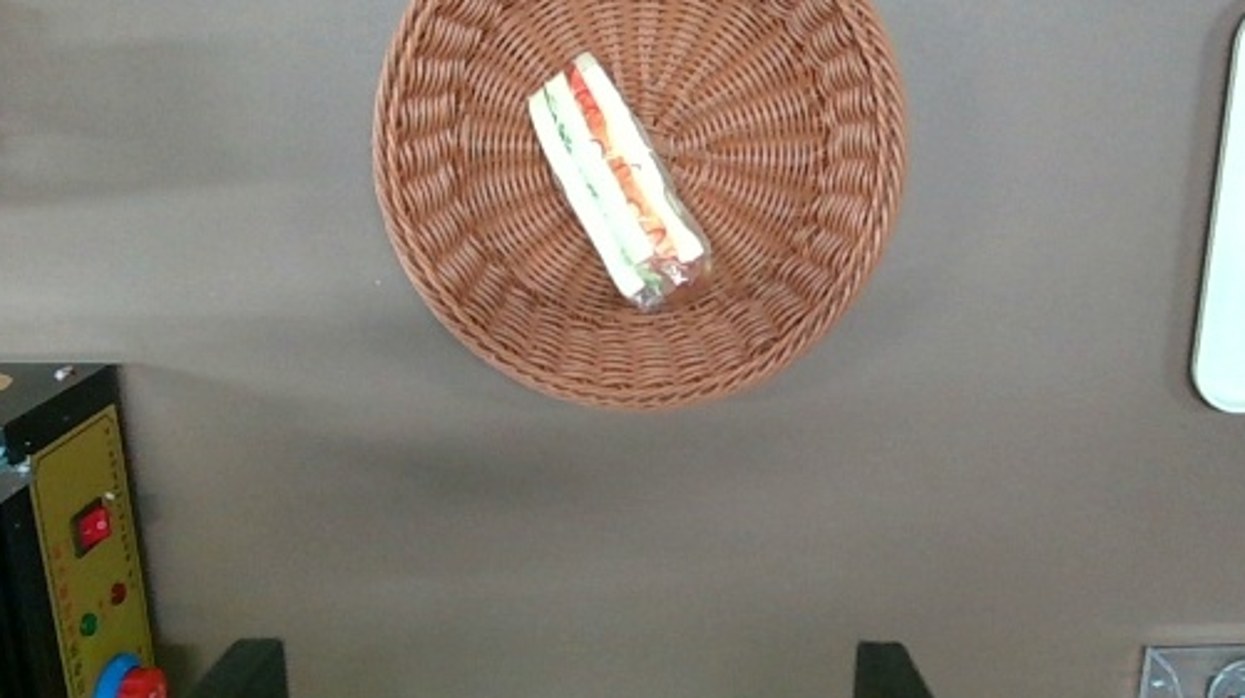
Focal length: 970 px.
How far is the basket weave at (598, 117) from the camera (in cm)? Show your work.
Physical size ~ 29.1 cm
Endpoints: (403, 20), (878, 257)
Size in pixels = sqrt((878 - 403)**2 + (257 - 20)**2) = 531 px
Distance = focal length * physical size / size in pixels = 970 * 29.1 / 531 = 53.2 cm
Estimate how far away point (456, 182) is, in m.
0.570
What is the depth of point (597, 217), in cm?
49.6
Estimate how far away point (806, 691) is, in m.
0.685
